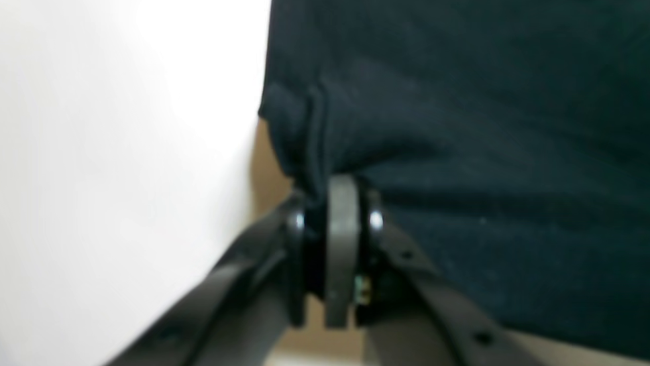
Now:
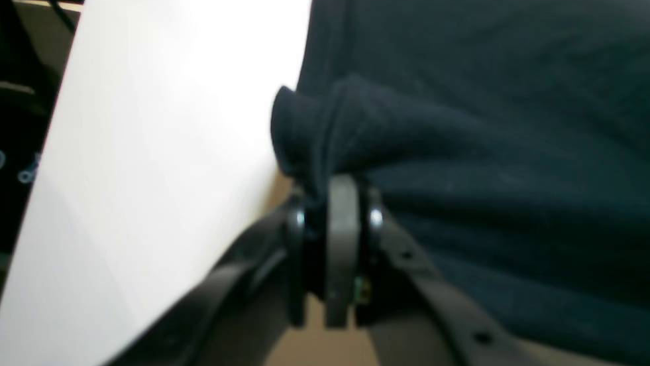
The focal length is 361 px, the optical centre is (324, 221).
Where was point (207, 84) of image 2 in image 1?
[101, 99]
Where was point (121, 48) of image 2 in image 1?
out of view
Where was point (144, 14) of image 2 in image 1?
[18, 11]
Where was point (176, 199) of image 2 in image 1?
[72, 240]
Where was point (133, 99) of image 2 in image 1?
[10, 119]
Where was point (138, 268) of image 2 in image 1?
[32, 323]
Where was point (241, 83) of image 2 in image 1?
[144, 97]
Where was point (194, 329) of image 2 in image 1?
on the gripper
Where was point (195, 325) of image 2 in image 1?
on the gripper
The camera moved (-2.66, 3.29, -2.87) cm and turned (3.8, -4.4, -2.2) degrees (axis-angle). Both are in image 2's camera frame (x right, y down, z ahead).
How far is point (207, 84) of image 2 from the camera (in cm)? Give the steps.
Match in image 1: (101, 99)
Lens distortion: small
Corrected for the turn = (101, 99) rotated by (-3.8, 4.4, 2.2) degrees = (146, 122)
Shift in x = 146 - 207 = -61 px
Pixels from centre = 146 - 324 = -178 px
Depth = (focal length · move right - pixels from centre · move ahead) / shift = (361 · (-2.66) - (-178) · (-2.87)) / (-61) = (-960.26 - 510.86) / (-61) = -1471.12 / (-61) = 24.1 cm
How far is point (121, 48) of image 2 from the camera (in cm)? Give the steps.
Match in image 1: out of view, so can't triangulate
Depth ≈ 24.2 cm
